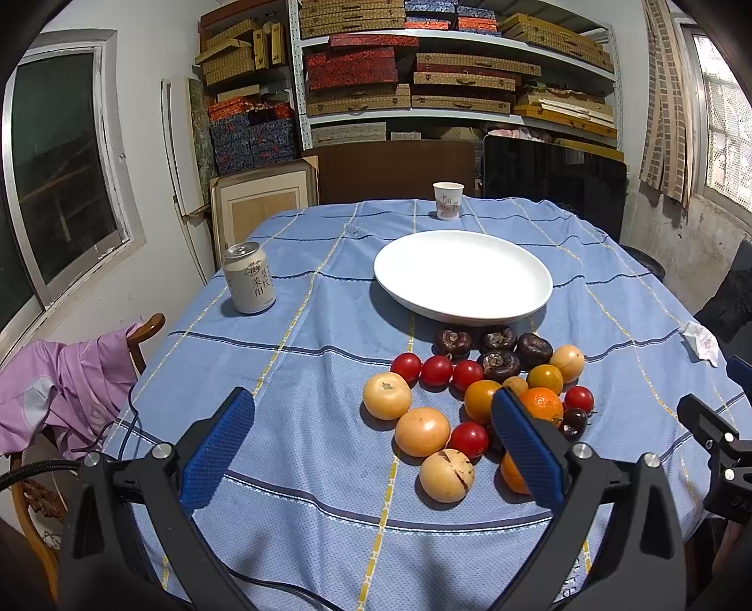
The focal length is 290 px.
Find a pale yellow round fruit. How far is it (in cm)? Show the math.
Location: (387, 397)
Opposite edges: (362, 396), (411, 396)
Apparent size = 411 - 362 = 49 px
Physical size ≈ 4.1 cm
Depth = focal length * physical size / apparent size = 290 * 4.1 / 49 = 24.3 cm
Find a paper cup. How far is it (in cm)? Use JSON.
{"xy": [447, 194], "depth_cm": 60.9}
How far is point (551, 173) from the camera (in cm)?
119.2
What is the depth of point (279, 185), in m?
1.377
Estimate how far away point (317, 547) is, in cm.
14.7
